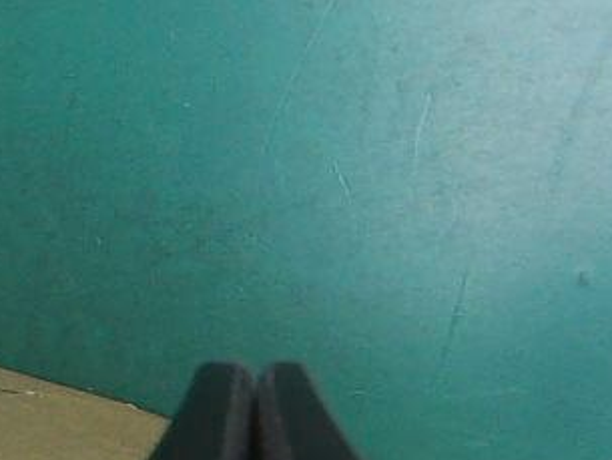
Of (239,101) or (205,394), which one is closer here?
(205,394)

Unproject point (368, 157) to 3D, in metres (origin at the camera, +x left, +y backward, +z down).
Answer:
(-0.019, -0.304, -0.022)

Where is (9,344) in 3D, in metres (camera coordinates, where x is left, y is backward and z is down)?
(0.102, -0.339, 0.039)

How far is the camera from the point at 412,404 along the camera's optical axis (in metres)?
0.299

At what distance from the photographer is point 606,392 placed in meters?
0.283

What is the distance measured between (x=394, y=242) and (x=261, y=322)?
0.049m

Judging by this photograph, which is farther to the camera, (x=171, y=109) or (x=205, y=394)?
(x=171, y=109)

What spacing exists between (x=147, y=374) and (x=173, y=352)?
0.039 feet

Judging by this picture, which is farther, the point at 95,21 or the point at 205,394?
the point at 95,21

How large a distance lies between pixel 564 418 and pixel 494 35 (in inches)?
4.37

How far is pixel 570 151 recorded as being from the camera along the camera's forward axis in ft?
0.943

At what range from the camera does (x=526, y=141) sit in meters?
0.291

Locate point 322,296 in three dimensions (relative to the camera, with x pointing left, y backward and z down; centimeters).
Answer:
(-0.5, -30.7, 2.0)

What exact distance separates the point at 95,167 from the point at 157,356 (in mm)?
67

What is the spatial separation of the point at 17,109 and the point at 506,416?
0.191m

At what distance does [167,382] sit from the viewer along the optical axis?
1.055 ft

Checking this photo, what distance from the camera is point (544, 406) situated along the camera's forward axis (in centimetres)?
28.8

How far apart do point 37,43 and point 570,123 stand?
18.0 cm

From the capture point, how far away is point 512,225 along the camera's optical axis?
292 millimetres

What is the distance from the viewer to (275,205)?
0.312m

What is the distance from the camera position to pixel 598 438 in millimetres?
284
